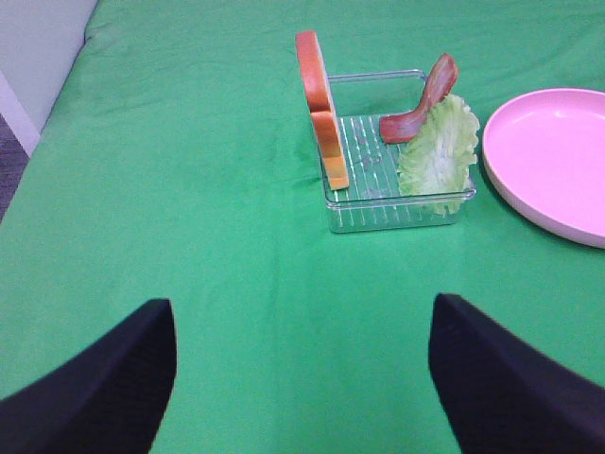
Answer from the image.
Between the spot at pixel <222, 378> and the spot at pixel <243, 212>, the one lying at greater depth is the spot at pixel <243, 212>.
The spot at pixel <380, 109> lies at roughly 22 inches from the camera.
Between the spot at pixel <257, 238> and the spot at pixel <222, 378>, the distance is 5 inches.
The range from the camera to the spot at pixel <274, 410> is 13 inches.
The range from the camera to the spot at pixel <152, 221> is 18 inches.
distance from the spot at pixel <380, 109> to the spot at pixel <243, 212> is roughly 8 inches
The spot at pixel <257, 238> sits 17 inches from the camera.
